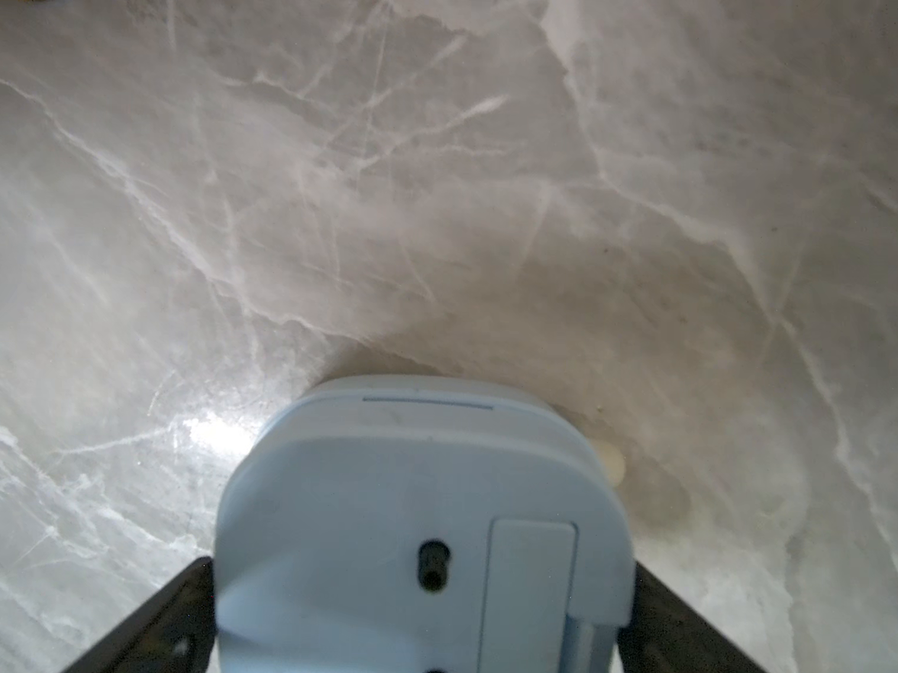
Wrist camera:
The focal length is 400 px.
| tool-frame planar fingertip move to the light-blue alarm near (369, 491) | 0.9 centimeters to the left and 3.0 centimeters up. |
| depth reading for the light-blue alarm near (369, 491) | 7.8 centimeters. |
